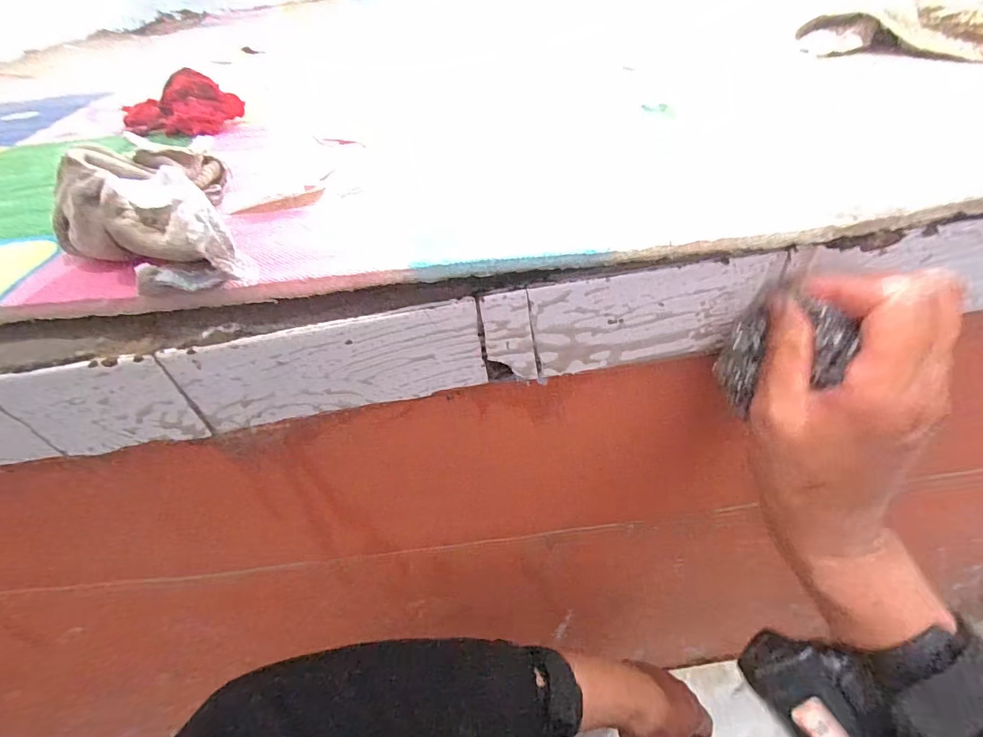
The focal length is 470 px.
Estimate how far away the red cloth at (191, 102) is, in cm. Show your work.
Opposite edges: (123, 108), (244, 110)
Real size: about 10.6 cm
Size in the image = sqrt((244 - 123)^2 + (110 - 108)^2) = 121 px
Distance from the camera = focal length * real size / size in the image = 470 * 10.6 / 121 = 41.2 cm
